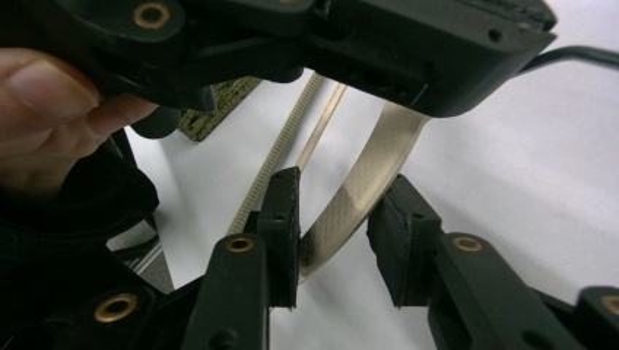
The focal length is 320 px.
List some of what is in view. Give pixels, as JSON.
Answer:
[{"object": "hanger", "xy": [358, 193]}]

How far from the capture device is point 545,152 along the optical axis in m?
0.122

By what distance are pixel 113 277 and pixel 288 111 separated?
28.0 cm

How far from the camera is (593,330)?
60mm

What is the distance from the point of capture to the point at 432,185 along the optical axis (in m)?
0.137

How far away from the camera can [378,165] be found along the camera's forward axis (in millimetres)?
88

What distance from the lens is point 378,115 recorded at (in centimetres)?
17.4

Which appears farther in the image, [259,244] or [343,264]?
[343,264]

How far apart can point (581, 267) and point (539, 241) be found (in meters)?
0.013

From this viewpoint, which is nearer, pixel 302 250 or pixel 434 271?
pixel 434 271

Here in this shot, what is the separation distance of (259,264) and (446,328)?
1.76 inches

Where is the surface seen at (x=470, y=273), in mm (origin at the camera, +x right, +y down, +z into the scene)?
(34, 21, 66)

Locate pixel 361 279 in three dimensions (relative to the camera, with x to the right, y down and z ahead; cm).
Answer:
(2.2, 4.4, 13.3)

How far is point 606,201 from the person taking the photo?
105mm

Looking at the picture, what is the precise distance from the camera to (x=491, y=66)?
0.045m

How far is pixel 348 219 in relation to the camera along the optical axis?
0.090 m

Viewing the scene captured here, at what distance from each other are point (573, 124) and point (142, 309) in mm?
155

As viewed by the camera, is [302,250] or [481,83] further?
[302,250]
